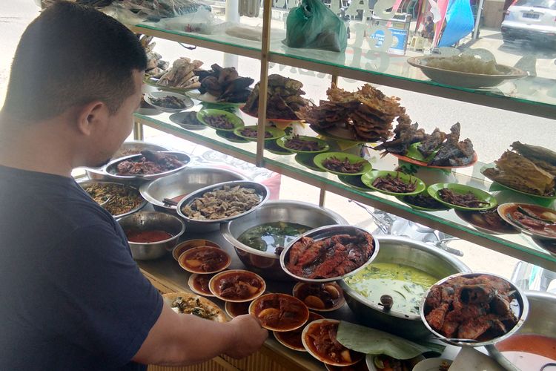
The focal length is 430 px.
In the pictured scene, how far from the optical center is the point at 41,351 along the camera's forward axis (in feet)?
4.05

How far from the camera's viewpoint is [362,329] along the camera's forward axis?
1.81 m

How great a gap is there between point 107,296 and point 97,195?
6.21ft

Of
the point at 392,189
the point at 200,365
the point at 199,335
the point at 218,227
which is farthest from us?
the point at 218,227

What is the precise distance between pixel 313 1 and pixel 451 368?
5.25 feet

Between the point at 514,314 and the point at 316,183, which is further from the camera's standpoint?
the point at 316,183

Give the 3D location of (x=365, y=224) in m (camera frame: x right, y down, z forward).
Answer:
(0.99, 0.44, 4.85)

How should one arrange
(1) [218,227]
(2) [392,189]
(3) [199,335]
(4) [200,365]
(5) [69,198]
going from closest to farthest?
(5) [69,198] < (3) [199,335] < (2) [392,189] < (4) [200,365] < (1) [218,227]

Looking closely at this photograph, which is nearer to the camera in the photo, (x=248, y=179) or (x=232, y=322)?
(x=232, y=322)

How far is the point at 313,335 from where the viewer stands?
5.99 ft

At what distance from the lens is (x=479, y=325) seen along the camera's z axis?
1549mm

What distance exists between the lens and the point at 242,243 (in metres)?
2.32

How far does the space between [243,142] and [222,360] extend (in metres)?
1.16

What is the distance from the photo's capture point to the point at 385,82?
1679 mm

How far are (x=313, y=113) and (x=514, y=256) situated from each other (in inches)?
45.2

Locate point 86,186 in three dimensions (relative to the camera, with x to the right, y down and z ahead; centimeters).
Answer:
(-132, 1, 297)

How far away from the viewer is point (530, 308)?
183 centimetres

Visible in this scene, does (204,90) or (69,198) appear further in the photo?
(204,90)

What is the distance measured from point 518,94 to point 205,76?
196 centimetres

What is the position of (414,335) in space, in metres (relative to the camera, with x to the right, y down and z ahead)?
(0.56, 0.61, 1.76)

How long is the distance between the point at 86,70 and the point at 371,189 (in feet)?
3.96

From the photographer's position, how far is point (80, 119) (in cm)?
120

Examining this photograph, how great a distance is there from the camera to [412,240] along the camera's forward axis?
2.21m
